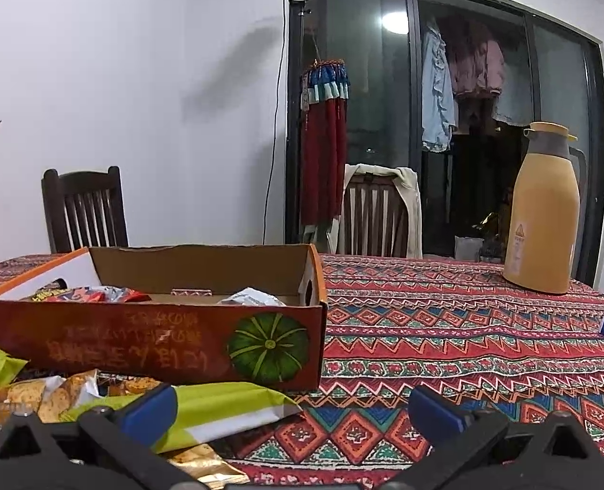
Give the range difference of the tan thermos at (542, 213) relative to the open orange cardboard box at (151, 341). The tan thermos at (542, 213) is more remote from the camera than the open orange cardboard box at (151, 341) by 27.7 centimeters.
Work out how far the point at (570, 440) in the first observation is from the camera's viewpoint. The point at (570, 440) in the first observation lies at roughly 5.8 centimeters from the camera.
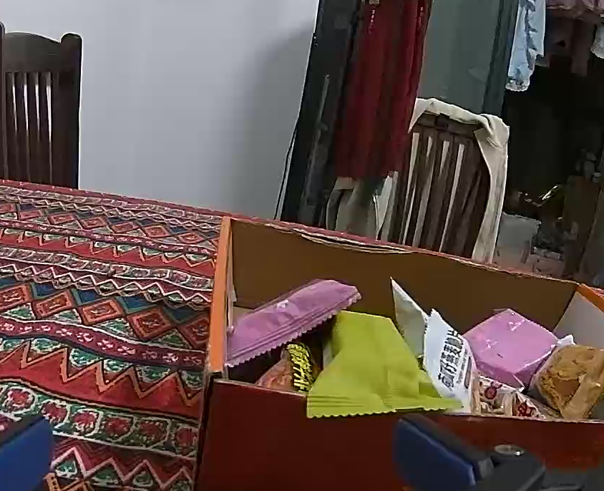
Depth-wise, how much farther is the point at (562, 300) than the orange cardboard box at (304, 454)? In this image, the point at (562, 300) is behind the orange cardboard box at (304, 454) by roughly 25.2 centimeters.
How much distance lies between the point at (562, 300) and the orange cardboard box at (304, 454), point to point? Measured in 3D, the distance from the point at (562, 300) to the orange cardboard box at (304, 454) is 34.8 centimeters.
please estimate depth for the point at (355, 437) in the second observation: The depth of the point at (355, 437) in the second observation is 19.3 centimeters.
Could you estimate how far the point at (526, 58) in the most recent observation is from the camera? In camera coordinates, the point at (526, 58) in the most recent observation has a depth of 239.8 centimeters.
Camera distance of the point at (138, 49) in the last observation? The camera is separated from the point at (138, 49) in the last observation by 164.4 centimeters.
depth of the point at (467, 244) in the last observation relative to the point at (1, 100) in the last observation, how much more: Along the depth axis, the point at (467, 244) in the last observation lies beyond the point at (1, 100) in the last observation by 99.2 centimeters.
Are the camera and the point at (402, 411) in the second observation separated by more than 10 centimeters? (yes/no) yes
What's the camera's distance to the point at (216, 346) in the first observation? The distance between the camera and the point at (216, 346) in the first observation comes out to 24.0 centimeters.
